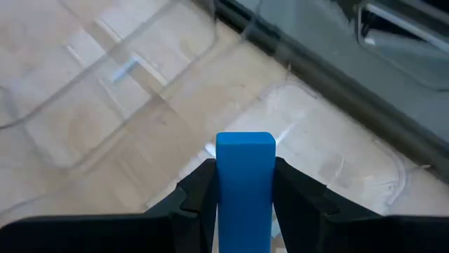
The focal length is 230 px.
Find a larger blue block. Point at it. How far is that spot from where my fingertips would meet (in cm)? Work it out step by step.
Where the fingertips would meet: at (247, 166), depth: about 10.9 cm
Larger blue block: at (245, 148), depth: about 9.2 cm
Forward = object depth - fingertip depth = 9.2 - 10.9 = -1.7 cm
Right of the fingertips: about -0.2 cm
Down from the fingertips: about -1.0 cm
Total distance = sqrt(forward^2 + right^2 + down^2) = sqrt((-1.7)^2 + (-0.2)^2 + (-1.0)^2) = 2.0 cm
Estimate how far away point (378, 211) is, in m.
0.184
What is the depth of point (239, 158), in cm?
9.2
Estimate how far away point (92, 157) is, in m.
0.226
